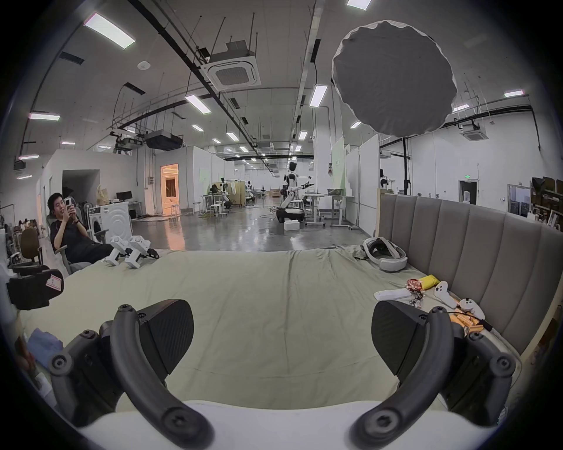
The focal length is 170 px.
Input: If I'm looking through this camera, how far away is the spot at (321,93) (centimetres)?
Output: 336.3 centimetres
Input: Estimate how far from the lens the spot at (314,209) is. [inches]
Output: 162.9 inches
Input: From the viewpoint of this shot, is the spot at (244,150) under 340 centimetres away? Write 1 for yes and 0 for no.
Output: 0
